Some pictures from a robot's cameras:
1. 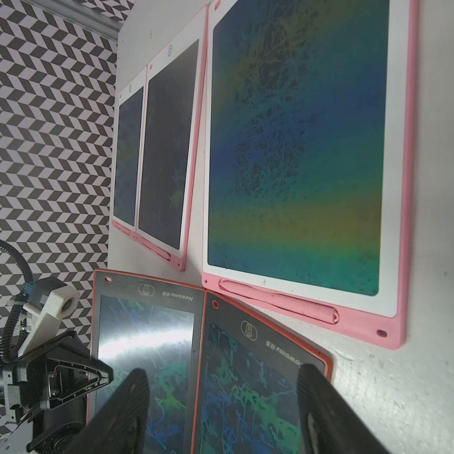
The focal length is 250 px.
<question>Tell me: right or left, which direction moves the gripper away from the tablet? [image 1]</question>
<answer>left</answer>
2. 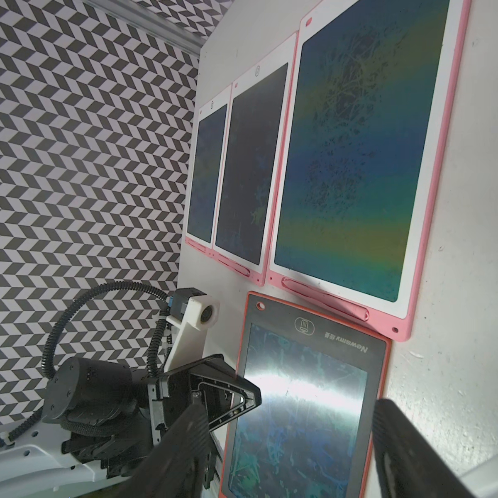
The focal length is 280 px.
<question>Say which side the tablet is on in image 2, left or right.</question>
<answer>right</answer>
